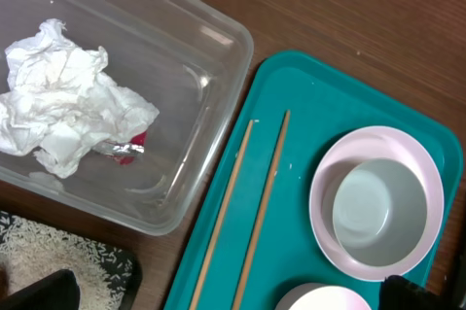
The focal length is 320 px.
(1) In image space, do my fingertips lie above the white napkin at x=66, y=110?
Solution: No.
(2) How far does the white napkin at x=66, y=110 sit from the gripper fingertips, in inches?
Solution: Around 9.4 inches, I'd say.
